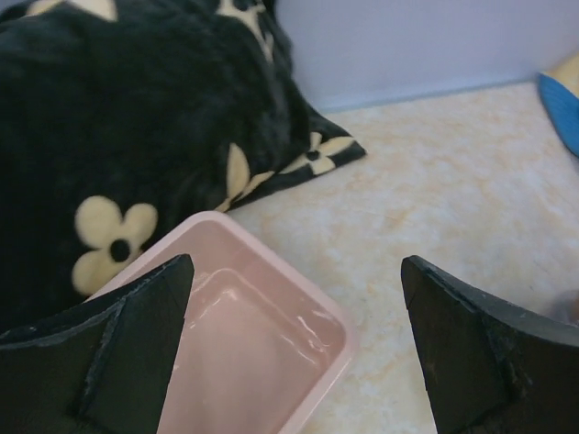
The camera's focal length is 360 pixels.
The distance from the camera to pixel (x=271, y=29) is 0.525 metres.
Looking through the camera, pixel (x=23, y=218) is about 0.309 metres away.
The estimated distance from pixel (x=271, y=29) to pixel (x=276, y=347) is 0.444 metres.
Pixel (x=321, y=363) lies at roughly 0.423 metres from the camera.
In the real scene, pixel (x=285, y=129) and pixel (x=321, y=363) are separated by 0.322 metres, point to point.
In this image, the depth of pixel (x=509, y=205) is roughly 0.545 metres.
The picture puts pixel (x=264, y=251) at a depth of 0.351 metres.
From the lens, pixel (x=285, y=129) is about 0.526 metres away.
